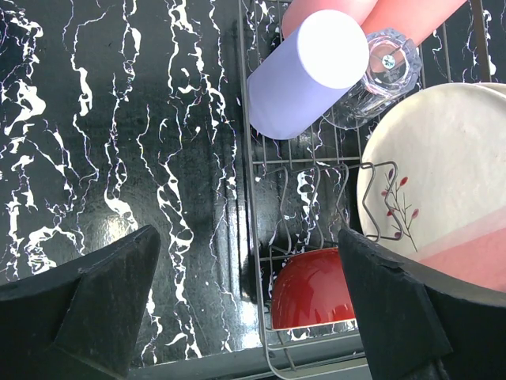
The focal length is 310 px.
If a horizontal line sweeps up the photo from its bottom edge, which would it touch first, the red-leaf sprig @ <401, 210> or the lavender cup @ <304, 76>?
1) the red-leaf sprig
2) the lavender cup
1)
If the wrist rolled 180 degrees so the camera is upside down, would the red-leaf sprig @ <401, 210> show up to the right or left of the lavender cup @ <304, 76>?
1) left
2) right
1)
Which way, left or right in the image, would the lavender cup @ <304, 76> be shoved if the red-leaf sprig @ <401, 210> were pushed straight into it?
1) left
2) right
1)
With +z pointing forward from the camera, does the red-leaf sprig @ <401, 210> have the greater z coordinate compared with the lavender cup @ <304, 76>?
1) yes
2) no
1)
